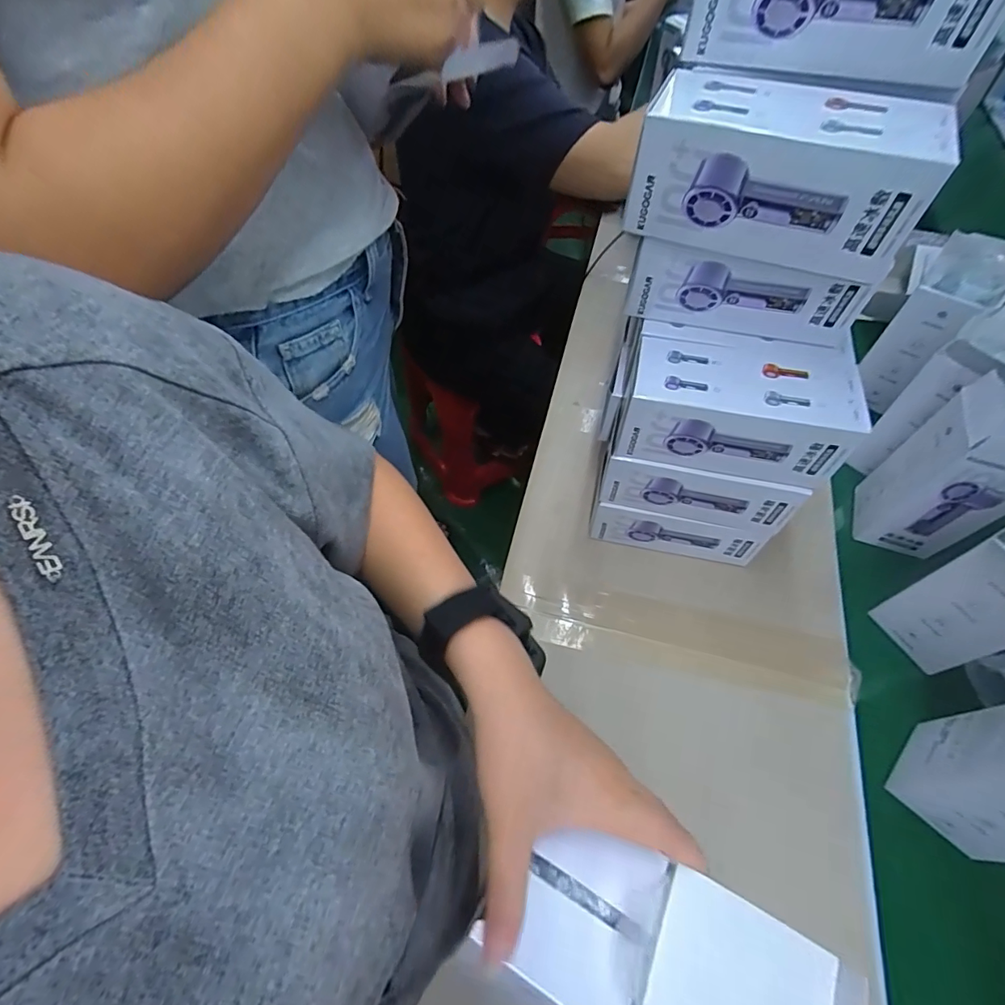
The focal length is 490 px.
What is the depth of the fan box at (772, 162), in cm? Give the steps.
Edge pixels: (642, 128), (944, 186)
Physical span ~ 19.5 cm
Span in the image = sqrt((944 - 642)**2 + (186 - 128)**2) = 308 px
Depth = focal length * physical span / span in the image = 490 * 19.5 / 308 = 31.0 cm
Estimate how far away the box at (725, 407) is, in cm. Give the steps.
Edge pixels: (625, 386), (871, 425)
Physical span ~ 19.9 cm
Span in the image = sqrt((871 - 625)**2 + (425 - 386)**2) = 249 px
Depth = focal length * physical span / span in the image = 490 * 19.9 / 249 = 39.2 cm
